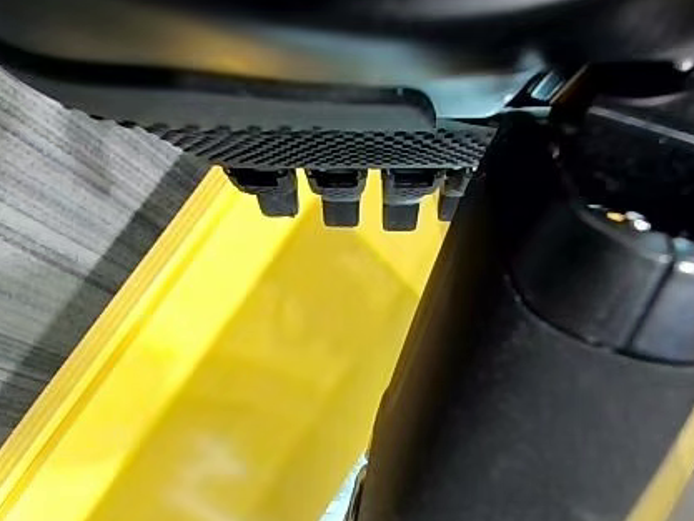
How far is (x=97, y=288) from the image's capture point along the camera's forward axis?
0.67 meters

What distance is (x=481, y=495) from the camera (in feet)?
0.26

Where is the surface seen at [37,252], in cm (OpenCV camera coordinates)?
(-36.1, -1.0, 61.5)

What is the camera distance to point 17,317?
62.8cm

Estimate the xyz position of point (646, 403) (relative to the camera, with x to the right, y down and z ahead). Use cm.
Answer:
(4.0, 1.9, 6.5)

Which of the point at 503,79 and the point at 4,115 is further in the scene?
the point at 4,115

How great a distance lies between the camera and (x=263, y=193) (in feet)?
0.55

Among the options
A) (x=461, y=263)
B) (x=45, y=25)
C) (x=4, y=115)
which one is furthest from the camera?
(x=4, y=115)

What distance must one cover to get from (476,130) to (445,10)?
0.137 ft

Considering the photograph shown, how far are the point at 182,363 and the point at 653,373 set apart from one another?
1.725 ft

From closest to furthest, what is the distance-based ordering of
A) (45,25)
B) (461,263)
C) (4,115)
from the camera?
(45,25)
(461,263)
(4,115)

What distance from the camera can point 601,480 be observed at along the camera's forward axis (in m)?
0.07

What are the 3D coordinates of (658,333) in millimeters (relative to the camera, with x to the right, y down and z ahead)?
(39, 9, 61)

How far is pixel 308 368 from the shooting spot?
2.086 feet

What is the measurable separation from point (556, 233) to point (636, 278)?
0.01 meters

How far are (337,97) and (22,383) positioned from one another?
73.1 cm

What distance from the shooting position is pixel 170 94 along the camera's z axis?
0.07 metres

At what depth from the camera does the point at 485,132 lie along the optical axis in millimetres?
92

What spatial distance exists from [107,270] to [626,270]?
27.44 inches

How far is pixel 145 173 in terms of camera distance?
0.66m

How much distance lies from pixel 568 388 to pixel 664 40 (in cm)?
4.4

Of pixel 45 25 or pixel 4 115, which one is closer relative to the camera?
pixel 45 25
